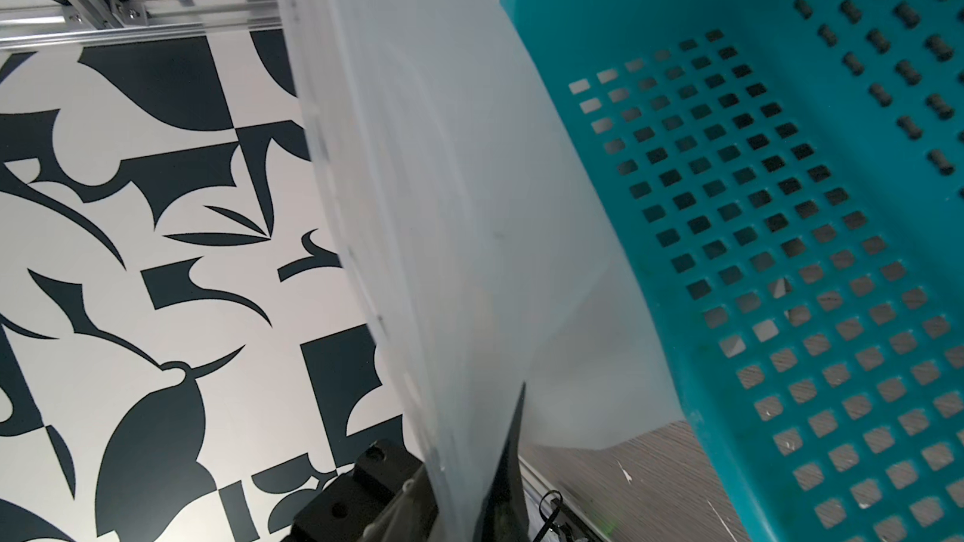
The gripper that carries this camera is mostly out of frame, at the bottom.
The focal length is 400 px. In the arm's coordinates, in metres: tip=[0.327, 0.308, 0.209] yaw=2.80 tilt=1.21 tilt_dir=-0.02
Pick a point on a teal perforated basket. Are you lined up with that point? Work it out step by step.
Teal perforated basket: pixel (809, 92)
Going straight down, the gripper lands at: (895, 330)
Offset right in the picture ≈ -0.081 m
Offset up in the picture ≈ 0.043 m
Picture right, in the arm's axes = (cos(yaw), sin(yaw)) = (cos(2.80), sin(2.80)) = (-0.942, 0.335)
Picture up, in the arm's axes = (-sin(yaw), cos(yaw)) = (-0.335, -0.942)
Move = offset right * picture right + offset up * picture up = -0.081 * (-0.942, 0.335) + 0.043 * (-0.335, -0.942) = (0.062, -0.068) m
New position = tip + move = (0.327, 0.308) + (0.062, -0.068) = (0.389, 0.240) m
Length of the move = sqrt(0.062^2 + (-0.068)^2) = 0.092 m
Lined up (within 0.02 m)? 0.092 >= 0.02, so no
